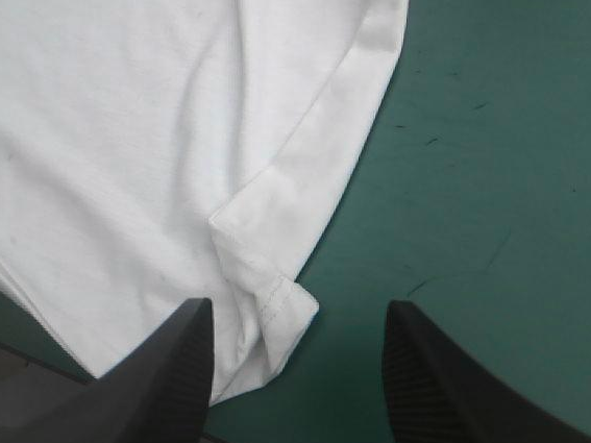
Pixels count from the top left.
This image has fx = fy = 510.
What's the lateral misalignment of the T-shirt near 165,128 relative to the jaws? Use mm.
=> left: 74 mm
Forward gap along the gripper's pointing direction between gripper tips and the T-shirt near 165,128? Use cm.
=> approx. 18.2 cm
